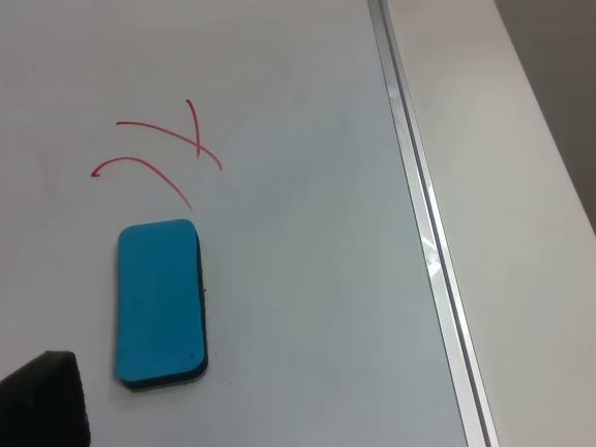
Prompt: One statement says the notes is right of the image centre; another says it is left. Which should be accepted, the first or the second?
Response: the second

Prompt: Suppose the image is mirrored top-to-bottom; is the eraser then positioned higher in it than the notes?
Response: yes

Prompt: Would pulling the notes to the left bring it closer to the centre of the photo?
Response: no

